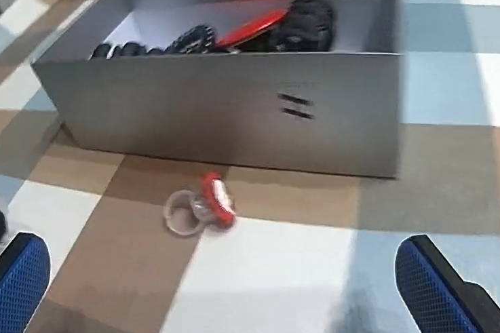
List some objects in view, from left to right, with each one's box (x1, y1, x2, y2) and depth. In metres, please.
- black cable bundle: [166, 25, 217, 55]; 0.245 m
- red plastic object: [201, 172, 236, 227]; 0.169 m
- red plastic object: [217, 9, 288, 48]; 0.216 m

